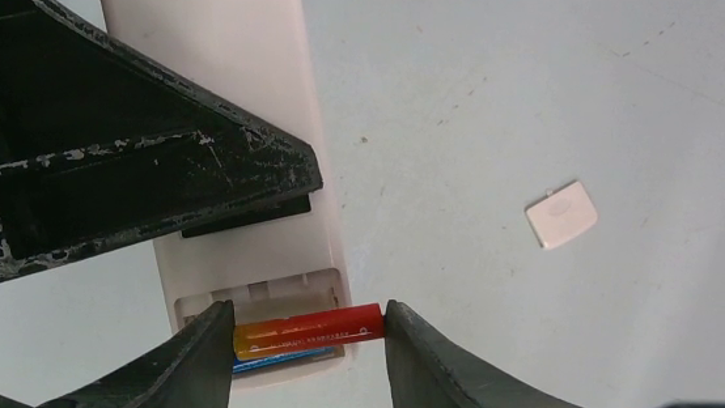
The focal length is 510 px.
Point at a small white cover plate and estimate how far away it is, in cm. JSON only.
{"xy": [563, 213], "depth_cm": 37.3}
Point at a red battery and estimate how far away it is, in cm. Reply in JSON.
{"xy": [308, 326], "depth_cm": 14.5}
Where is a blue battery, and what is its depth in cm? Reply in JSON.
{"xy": [279, 358], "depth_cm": 15.6}
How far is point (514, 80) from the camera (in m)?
0.366
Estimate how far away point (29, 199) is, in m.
0.124
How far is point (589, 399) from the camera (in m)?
0.388
